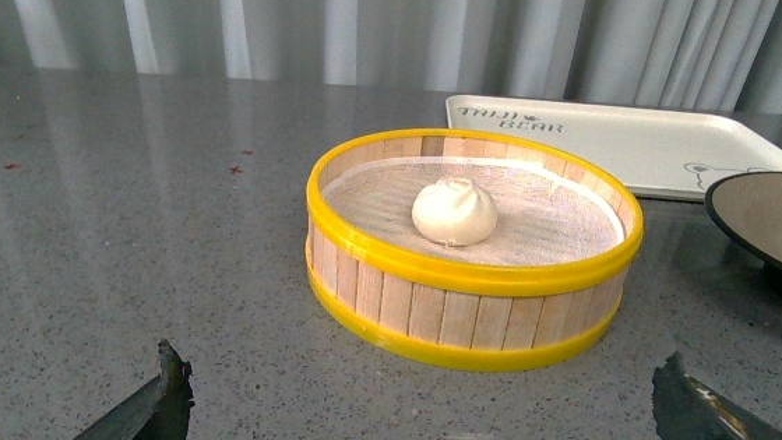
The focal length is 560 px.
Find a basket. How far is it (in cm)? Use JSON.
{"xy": [433, 310], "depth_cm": 29.7}
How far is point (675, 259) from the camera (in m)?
0.433
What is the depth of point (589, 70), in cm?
80.9
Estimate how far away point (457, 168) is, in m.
0.466
